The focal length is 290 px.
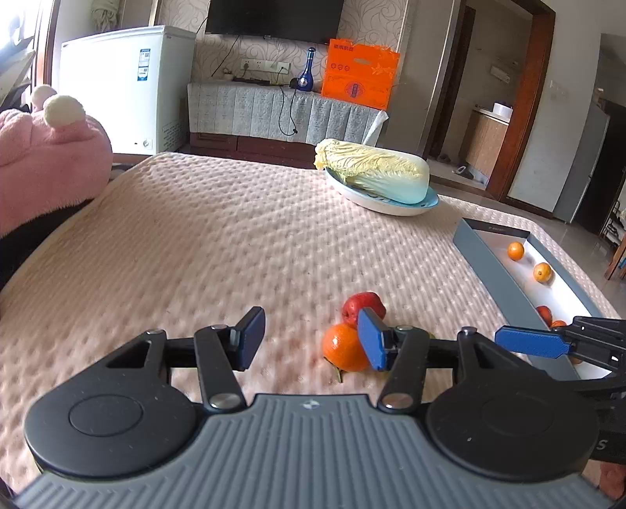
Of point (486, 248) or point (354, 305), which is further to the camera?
point (486, 248)

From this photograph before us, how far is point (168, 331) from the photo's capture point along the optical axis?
19.9 centimetres

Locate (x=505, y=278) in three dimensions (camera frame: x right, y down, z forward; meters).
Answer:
(0.226, 0.038, 0.285)

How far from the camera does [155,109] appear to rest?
1.346m

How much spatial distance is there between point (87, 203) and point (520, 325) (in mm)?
539

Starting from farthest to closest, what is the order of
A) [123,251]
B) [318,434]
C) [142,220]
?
[142,220], [123,251], [318,434]

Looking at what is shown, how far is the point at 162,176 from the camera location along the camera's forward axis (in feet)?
1.367

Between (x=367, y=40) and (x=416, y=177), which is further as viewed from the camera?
(x=367, y=40)

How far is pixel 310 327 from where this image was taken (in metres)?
0.235

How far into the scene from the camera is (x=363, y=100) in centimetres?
156.3

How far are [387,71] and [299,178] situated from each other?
1358 millimetres

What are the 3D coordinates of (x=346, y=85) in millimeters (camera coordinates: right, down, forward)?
(202, -933, 1521)

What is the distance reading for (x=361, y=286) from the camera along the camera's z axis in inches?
11.41

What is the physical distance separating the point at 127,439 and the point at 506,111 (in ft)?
11.492

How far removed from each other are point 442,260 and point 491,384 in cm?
32.9

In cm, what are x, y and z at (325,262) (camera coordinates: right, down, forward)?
(1.5, 1.8, 31.3)

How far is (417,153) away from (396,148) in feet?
0.583

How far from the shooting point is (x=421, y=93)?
72.81 inches

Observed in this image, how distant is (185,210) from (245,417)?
339 millimetres

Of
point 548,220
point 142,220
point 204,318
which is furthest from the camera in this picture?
point 548,220

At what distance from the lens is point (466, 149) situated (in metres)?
3.114

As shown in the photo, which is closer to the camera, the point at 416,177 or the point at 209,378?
the point at 209,378

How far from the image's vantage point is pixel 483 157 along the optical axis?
2.785m
